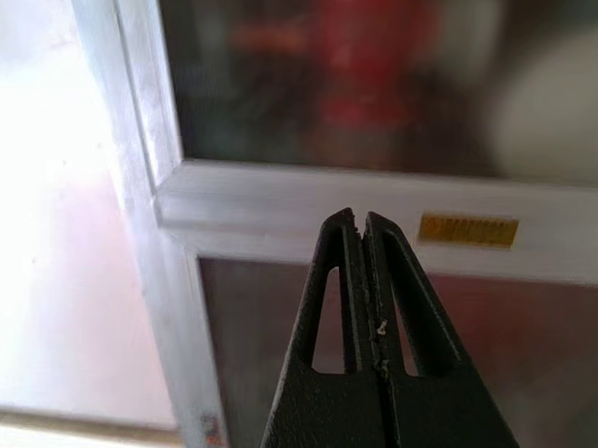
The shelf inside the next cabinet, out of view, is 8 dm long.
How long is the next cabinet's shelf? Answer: 8 dm
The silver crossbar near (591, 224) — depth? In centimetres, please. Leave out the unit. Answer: 42.5
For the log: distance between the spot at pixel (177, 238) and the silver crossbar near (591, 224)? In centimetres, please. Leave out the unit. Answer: 39.0
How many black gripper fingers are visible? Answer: Two
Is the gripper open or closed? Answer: Closed
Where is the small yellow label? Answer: It is on the silver horizontal bar of the frame.
